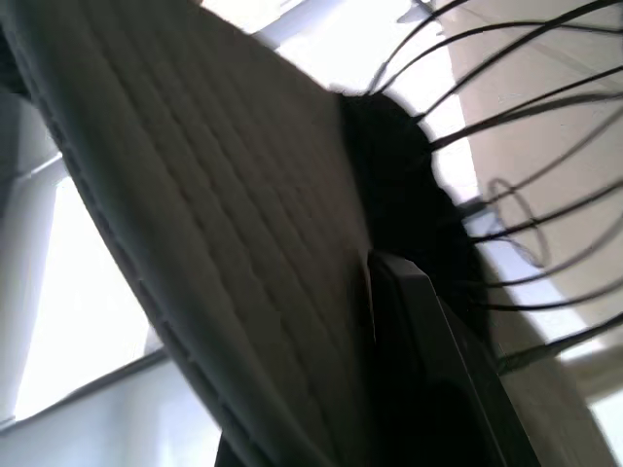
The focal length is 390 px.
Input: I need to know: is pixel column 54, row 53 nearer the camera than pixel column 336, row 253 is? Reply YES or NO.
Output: YES
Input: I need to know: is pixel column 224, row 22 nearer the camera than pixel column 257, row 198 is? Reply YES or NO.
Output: NO
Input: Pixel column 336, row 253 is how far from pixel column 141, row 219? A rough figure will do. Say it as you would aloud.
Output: four centimetres
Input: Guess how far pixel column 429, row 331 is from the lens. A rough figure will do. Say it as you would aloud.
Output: six centimetres
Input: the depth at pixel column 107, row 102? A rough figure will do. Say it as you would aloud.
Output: six centimetres
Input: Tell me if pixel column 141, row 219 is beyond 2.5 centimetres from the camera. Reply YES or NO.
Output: YES
